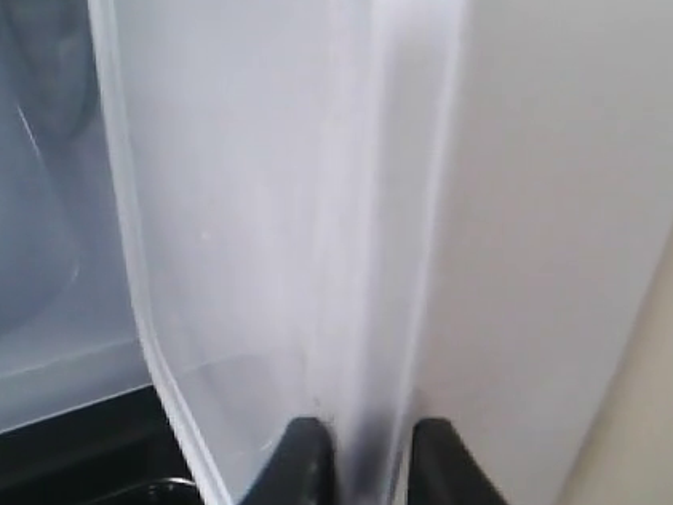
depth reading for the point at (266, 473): 9.8 cm
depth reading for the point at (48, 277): 31.3 cm
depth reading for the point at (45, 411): 25.4 cm
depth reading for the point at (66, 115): 31.8 cm
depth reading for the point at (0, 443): 24.2 cm
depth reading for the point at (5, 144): 39.2 cm
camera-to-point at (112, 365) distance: 26.3 cm
